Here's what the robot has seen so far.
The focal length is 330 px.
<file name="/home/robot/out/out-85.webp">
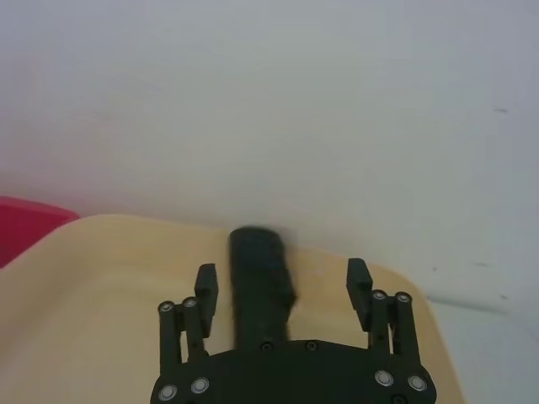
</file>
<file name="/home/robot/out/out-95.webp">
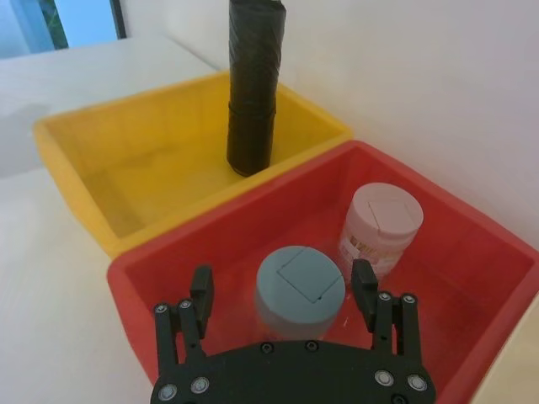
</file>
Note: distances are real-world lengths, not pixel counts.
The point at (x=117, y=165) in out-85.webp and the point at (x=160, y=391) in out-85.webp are 13 in apart.
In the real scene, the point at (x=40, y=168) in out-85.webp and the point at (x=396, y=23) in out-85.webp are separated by 16 in, point to point.
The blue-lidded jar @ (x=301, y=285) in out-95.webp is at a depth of 7 in.
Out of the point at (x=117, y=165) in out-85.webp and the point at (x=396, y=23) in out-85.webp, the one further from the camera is the point at (x=117, y=165) in out-85.webp.
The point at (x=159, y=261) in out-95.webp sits 8 in from the camera.
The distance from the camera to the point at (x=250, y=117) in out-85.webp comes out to 13 in.
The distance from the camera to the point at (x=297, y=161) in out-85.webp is 13 in.
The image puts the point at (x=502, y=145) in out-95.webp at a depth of 10 in.
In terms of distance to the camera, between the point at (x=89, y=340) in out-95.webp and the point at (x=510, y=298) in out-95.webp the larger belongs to the point at (x=89, y=340) in out-95.webp.
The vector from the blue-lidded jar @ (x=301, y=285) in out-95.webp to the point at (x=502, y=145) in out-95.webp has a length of 8 in.
